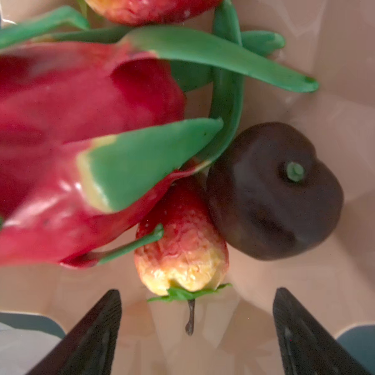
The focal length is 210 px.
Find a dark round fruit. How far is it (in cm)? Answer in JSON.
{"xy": [273, 194], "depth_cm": 8.8}
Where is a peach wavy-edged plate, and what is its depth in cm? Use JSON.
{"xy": [373, 227], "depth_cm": 9.9}
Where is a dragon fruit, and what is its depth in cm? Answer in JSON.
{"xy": [33, 146], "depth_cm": 6.4}
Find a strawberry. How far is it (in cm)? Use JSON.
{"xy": [180, 253], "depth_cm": 10.8}
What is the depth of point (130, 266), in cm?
15.8
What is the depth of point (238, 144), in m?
0.098
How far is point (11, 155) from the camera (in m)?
0.062
